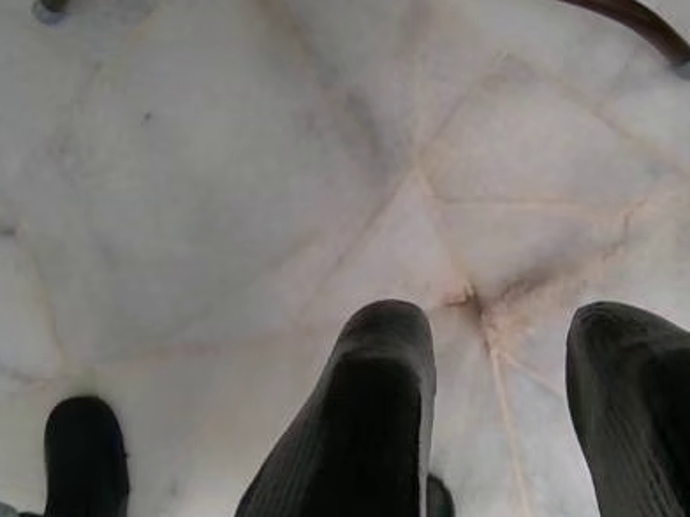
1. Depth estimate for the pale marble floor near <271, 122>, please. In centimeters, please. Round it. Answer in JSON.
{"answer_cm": 70}
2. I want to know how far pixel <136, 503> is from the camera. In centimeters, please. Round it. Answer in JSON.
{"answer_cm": 67}
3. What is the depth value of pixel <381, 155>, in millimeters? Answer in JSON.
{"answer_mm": 689}
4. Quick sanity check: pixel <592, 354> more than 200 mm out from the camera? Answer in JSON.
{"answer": false}
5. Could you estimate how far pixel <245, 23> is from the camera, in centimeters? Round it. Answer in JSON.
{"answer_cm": 72}
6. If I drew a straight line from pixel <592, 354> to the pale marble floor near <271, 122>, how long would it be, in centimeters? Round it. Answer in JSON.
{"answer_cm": 64}
